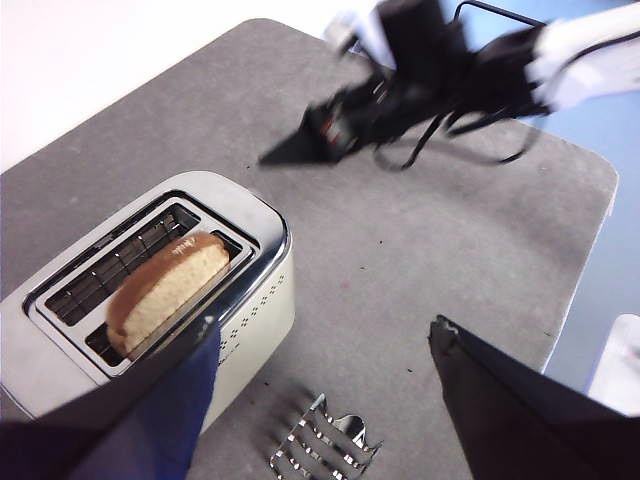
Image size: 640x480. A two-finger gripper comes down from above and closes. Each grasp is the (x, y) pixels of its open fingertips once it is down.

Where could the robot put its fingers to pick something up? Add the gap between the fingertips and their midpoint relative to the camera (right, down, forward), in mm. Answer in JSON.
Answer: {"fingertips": [[130, 269], [197, 318]], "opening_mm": 78, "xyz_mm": [-132, 42, 365]}

